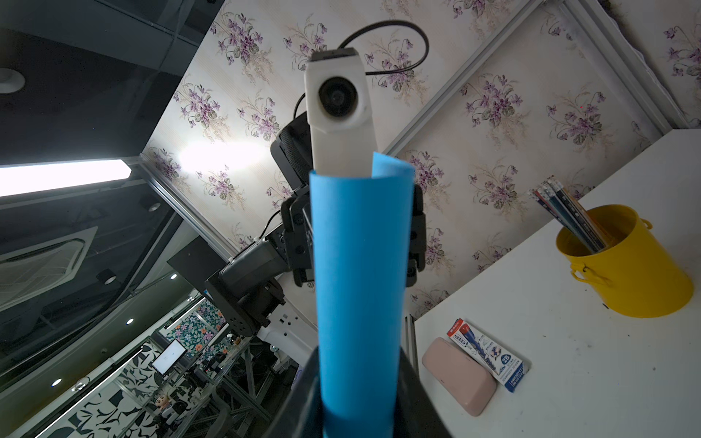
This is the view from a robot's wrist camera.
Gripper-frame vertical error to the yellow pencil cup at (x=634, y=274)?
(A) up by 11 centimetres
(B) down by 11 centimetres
(B)
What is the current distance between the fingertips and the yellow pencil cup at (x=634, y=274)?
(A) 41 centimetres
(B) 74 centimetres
(A)
